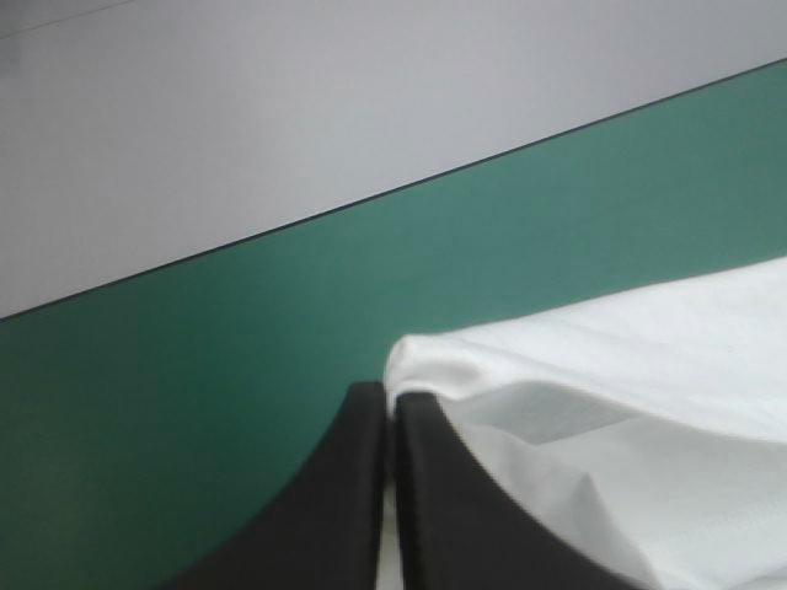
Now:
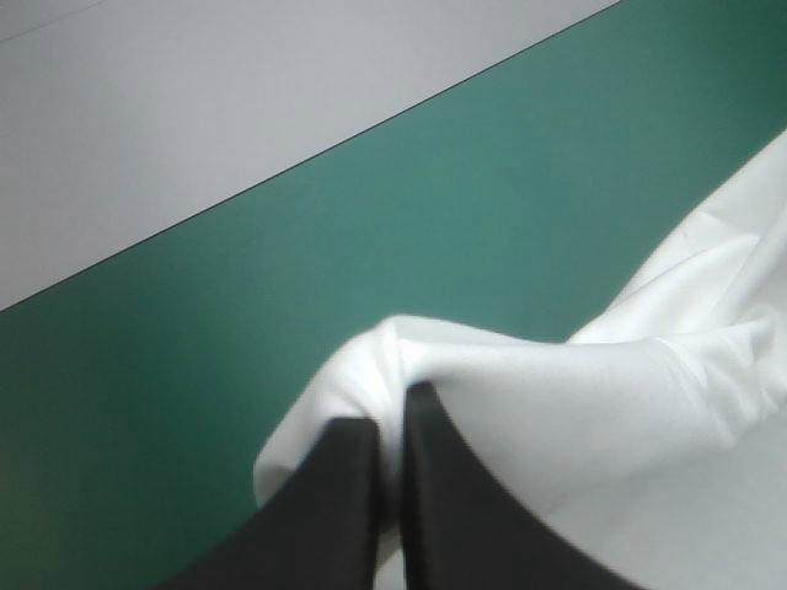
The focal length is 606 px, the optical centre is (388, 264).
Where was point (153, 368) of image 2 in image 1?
[247, 500]
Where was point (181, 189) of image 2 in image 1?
[340, 155]
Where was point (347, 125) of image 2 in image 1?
[637, 88]
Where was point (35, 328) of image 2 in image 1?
[43, 365]
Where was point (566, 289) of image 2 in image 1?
out of view
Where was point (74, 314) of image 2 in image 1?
[119, 349]
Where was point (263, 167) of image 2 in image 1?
[485, 138]
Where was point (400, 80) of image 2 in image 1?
[727, 28]
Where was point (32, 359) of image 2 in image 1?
[22, 429]
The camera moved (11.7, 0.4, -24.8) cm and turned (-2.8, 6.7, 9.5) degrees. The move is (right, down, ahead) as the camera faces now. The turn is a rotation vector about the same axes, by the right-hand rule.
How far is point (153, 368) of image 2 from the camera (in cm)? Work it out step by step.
Same point in image 1: (247, 500)
Lens distortion: small
Without the rotation = (247, 500) rotated by (2.8, -6.7, -9.5) degrees = (213, 499)
Shift in y = 499 - 368 = 131 px
Pixels from centre = 499 - 264 = 235 px
Depth = (focal length * move down - pixels from centre * move ahead) / shift = (606 * 0.4 - 235 * (-24.8)) / 131 = (242.4 - (-5828)) / 131 = 6070.4 / 131 = 46.3 cm
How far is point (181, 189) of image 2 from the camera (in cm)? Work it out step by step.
Same point in image 1: (340, 155)
Lens distortion: small
Without the rotation = (340, 155) rotated by (2.8, -6.7, -9.5) degrees = (247, 138)
Shift in x = 247 - 181 = 66 px
Pixels from centre = 247 - 388 = -141 px
Depth = (focal length * move right - pixels from centre * move ahead) / shift = (606 * 11.7 - (-141) * (-24.8)) / 66 = (7090.2 - 3496.8) / 66 = 3593.4 / 66 = 54.4 cm
